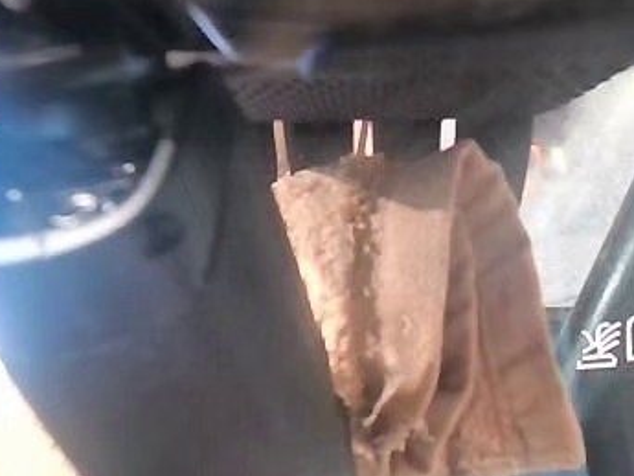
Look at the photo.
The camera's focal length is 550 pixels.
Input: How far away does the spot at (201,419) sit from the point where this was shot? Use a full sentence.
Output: Relative to the camera, the spot at (201,419) sits at a depth of 0.062 metres.
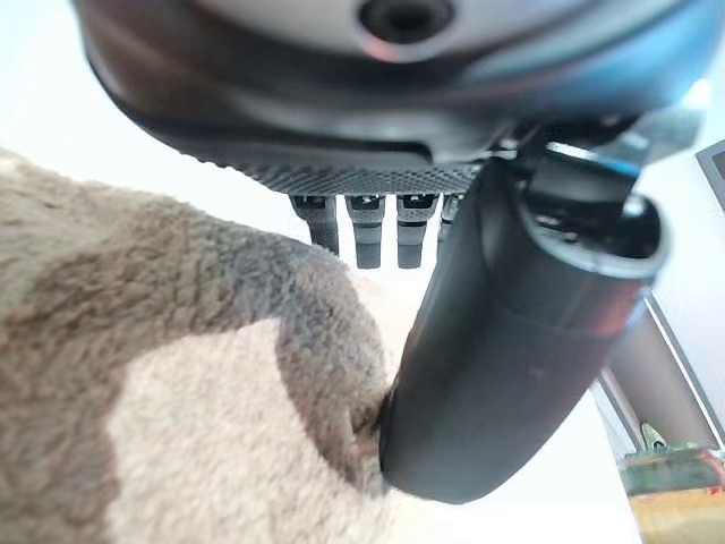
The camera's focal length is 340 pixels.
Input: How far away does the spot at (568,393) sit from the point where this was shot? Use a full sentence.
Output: Relative to the camera, the spot at (568,393) sits at a depth of 0.065 metres.
